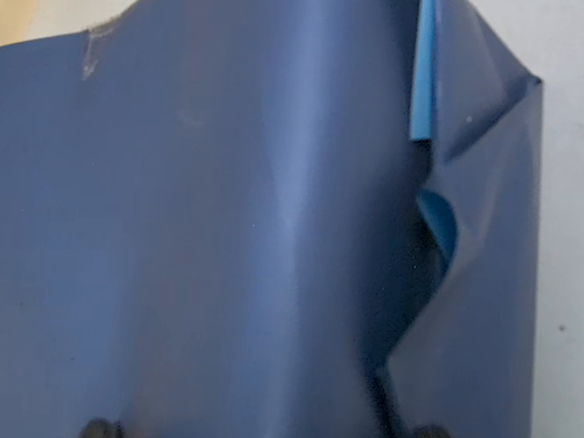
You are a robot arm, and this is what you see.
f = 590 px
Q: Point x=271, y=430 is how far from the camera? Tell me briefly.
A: The distance between the lens and point x=271, y=430 is 8.8 centimetres.
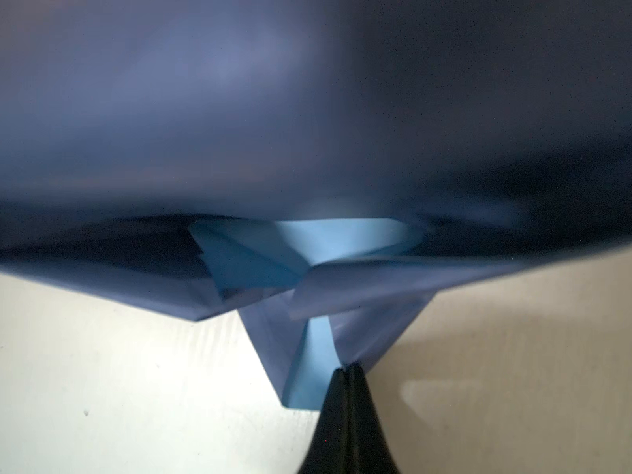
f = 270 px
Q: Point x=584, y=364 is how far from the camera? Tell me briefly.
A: The distance between the lens and point x=584, y=364 is 6.9 centimetres.
